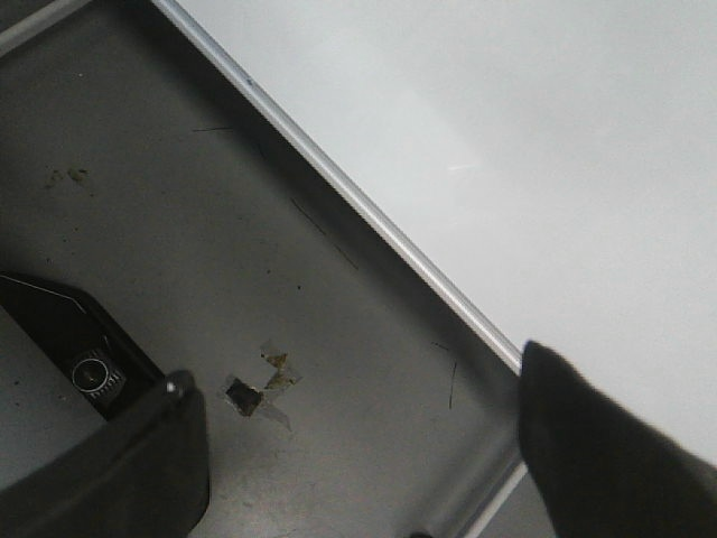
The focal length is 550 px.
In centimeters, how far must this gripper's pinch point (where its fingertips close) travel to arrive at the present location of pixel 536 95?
27.7

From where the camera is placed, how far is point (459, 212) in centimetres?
40.0

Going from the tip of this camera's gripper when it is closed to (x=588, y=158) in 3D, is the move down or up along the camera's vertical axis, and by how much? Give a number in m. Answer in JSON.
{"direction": "up", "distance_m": 0.091}

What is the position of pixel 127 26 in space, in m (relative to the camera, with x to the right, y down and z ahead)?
(-0.463, -0.466, 1.131)

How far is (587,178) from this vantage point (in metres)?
0.343

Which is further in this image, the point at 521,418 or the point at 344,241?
the point at 344,241

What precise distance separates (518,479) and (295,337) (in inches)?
18.33

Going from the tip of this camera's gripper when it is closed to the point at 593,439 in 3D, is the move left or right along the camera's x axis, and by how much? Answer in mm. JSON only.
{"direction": "right", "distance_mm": 33}

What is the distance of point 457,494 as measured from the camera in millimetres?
1032

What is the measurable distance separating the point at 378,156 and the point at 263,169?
0.741 m

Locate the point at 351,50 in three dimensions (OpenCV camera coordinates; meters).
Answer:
(-0.003, -0.143, 0.387)

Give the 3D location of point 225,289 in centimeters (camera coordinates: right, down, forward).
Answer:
(-24.4, 6.3, 104.0)

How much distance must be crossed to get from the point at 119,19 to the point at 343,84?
0.937 metres

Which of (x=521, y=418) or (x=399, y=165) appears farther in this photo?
(x=399, y=165)

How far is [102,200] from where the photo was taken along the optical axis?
1.037m

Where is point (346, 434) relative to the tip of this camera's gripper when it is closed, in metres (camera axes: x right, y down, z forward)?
(-0.018, 0.296, 0.902)

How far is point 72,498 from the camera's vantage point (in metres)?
0.069

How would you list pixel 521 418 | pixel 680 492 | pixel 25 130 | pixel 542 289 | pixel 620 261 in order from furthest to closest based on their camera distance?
pixel 25 130 → pixel 542 289 → pixel 620 261 → pixel 521 418 → pixel 680 492

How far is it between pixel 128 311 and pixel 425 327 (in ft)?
1.828

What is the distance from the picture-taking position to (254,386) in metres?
1.007

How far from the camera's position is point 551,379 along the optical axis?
0.100m

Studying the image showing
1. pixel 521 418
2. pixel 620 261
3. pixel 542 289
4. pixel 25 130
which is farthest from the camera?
pixel 25 130

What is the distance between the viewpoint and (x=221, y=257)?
41.55 inches

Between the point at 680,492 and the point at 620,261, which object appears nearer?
the point at 680,492

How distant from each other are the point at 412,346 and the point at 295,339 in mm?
231

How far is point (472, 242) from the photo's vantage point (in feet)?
1.330

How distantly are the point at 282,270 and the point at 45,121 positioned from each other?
52.5cm
